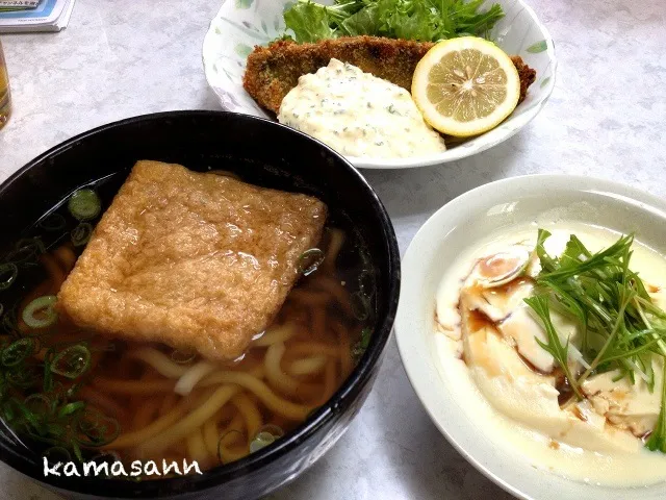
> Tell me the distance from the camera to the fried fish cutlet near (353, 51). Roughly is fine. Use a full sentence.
The camera is 56 cm from the fried fish cutlet near (353, 51).
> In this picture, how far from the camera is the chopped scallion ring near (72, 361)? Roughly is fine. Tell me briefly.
37 cm or so.
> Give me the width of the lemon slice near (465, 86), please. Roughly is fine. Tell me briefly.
I'd put it at 6 cm.
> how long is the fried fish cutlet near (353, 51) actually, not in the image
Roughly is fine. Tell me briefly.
close to 15 cm
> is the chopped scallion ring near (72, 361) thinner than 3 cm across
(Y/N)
Y
